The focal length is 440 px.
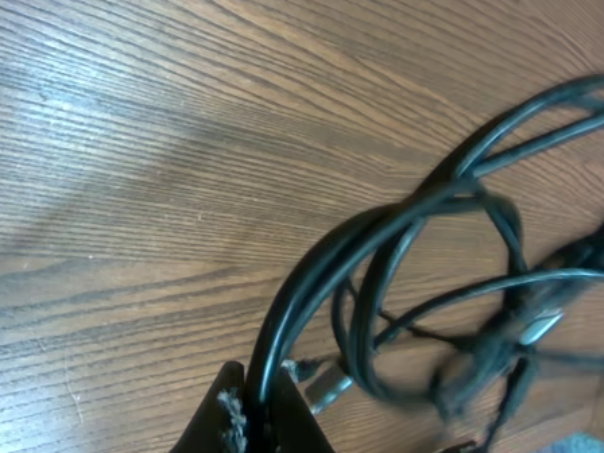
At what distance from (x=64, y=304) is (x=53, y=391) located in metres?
0.051

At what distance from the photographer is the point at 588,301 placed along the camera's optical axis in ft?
2.368

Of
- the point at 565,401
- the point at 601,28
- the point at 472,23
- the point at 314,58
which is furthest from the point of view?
the point at 565,401

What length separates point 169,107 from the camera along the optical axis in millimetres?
248

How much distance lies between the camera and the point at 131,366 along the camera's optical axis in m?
0.258

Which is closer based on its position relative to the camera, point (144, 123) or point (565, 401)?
point (144, 123)

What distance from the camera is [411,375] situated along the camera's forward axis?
0.448 metres

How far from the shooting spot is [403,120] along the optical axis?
379 mm

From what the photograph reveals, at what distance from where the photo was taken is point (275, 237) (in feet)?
1.024

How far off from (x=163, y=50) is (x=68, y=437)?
0.230 m

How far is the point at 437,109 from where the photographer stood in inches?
15.93

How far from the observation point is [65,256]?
0.738 ft

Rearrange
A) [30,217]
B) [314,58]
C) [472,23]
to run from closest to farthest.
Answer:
[30,217]
[314,58]
[472,23]

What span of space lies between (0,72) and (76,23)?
4.4 cm

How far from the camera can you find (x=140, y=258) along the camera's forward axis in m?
0.252

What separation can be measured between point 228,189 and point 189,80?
0.071 m

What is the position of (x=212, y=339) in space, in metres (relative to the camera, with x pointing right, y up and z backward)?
(-0.061, -0.076, -0.292)

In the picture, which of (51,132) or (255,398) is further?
(51,132)

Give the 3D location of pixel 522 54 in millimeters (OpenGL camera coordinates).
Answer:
(229, 180, -480)

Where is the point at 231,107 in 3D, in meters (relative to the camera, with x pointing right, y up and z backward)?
(-0.045, 0.075, -0.274)

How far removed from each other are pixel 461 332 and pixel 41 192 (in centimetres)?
43.7

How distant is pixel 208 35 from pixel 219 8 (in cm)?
1.8

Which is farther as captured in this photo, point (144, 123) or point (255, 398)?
point (144, 123)
